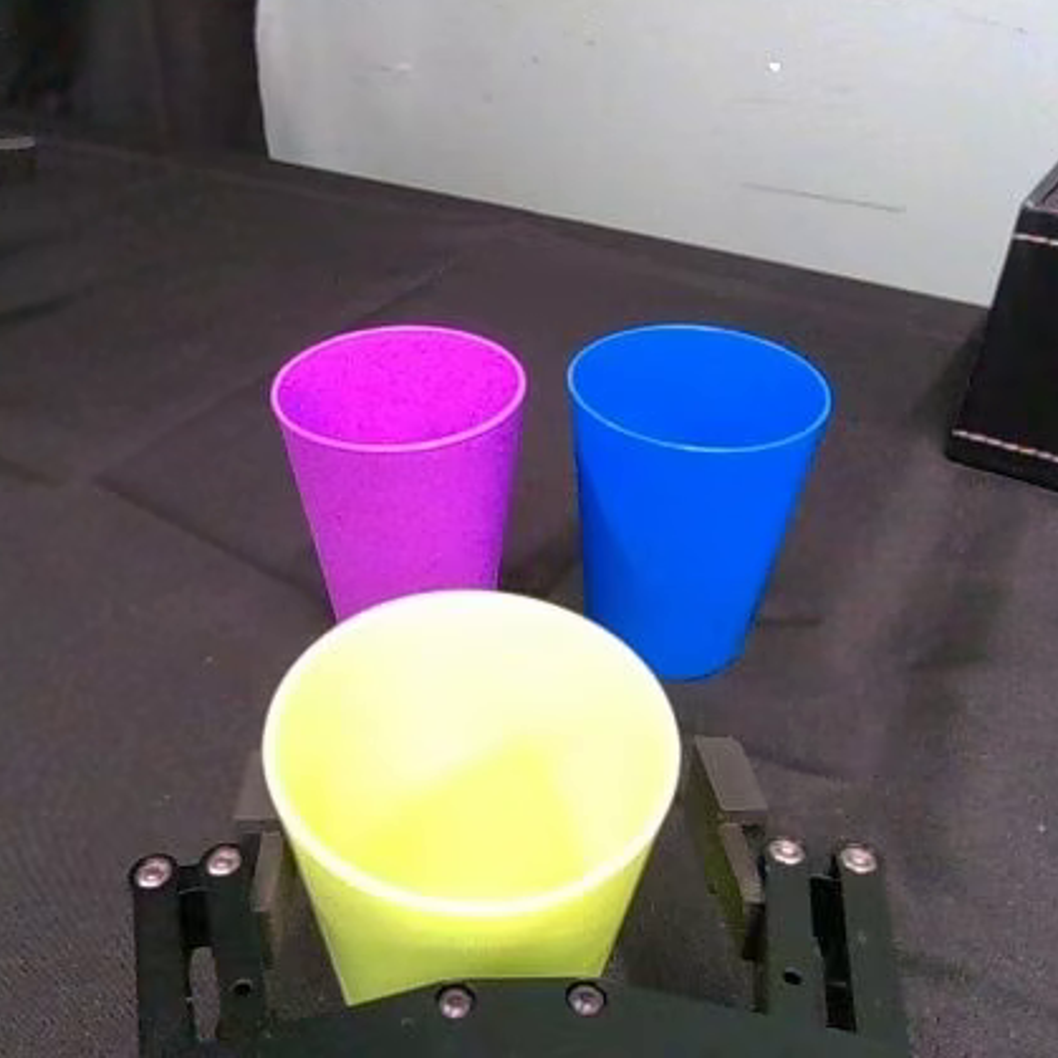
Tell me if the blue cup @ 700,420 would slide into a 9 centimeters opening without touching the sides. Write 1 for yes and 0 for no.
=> 1
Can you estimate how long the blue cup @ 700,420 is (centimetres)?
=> 9.5
